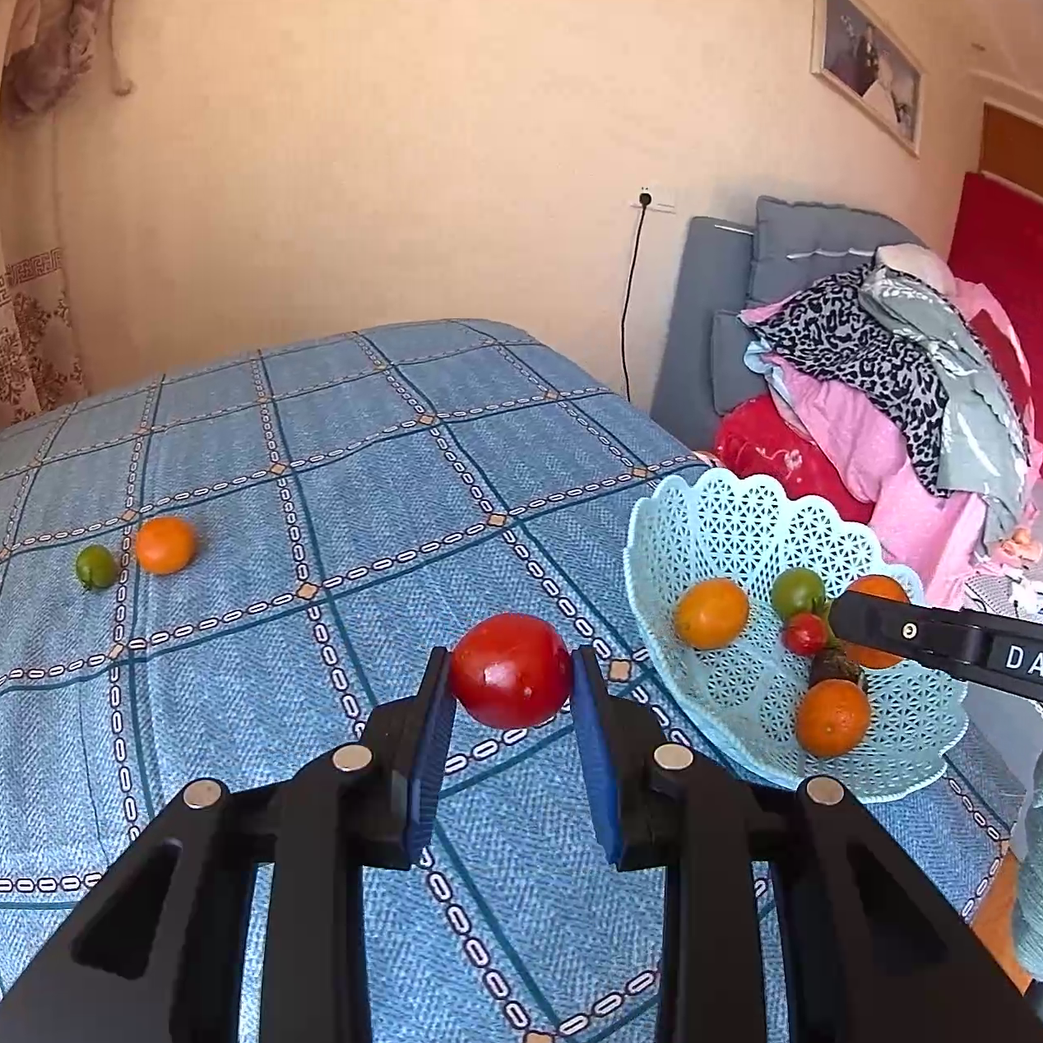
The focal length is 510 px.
How many millimetres is the mandarin from the camera along each axis? The axes are x forward, y left, z up; give signed x, y, z. (255, 210, -7)
